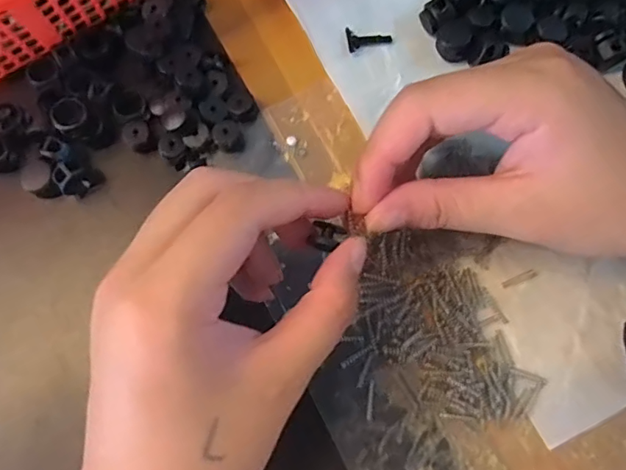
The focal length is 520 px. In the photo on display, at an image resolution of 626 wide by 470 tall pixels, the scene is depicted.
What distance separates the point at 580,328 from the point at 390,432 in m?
0.10

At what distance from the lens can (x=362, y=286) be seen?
0.24 meters

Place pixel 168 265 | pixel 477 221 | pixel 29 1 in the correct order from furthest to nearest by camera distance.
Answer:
pixel 29 1 → pixel 477 221 → pixel 168 265

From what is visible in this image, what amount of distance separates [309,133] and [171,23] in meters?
0.09

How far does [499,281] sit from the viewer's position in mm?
239

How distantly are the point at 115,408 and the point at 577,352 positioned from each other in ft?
0.62

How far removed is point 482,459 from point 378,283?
0.274 ft

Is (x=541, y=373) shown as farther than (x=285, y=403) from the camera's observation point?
Yes

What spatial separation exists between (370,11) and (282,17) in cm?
4.7

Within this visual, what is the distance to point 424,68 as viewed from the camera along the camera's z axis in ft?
0.87

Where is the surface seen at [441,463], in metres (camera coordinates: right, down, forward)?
(0.053, 0.095, 0.223)

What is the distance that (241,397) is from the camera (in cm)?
16.3

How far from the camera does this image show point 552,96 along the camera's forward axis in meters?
0.16

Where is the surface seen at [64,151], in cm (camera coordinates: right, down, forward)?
(-11.8, -4.0, 24.5)

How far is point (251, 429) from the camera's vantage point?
0.17 m

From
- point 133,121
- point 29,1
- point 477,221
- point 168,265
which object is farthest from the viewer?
point 133,121

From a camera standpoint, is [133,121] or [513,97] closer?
[513,97]

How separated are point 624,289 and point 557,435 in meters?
0.07

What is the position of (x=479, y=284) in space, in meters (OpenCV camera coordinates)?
(0.075, 0.022, 0.239)

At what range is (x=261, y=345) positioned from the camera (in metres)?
0.17

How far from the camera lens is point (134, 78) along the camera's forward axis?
0.26m

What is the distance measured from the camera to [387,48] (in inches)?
10.51
